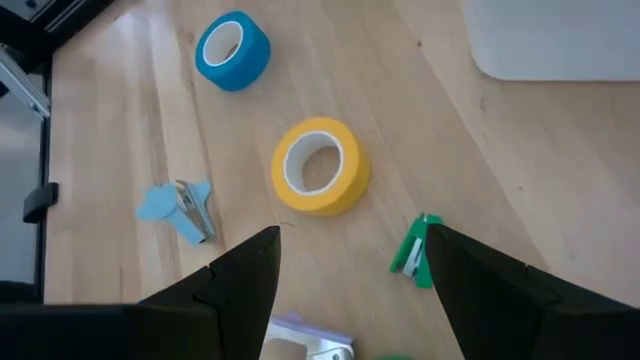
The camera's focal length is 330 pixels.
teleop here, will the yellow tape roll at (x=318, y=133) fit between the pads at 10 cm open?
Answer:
Yes.
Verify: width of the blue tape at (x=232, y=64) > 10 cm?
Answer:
No.
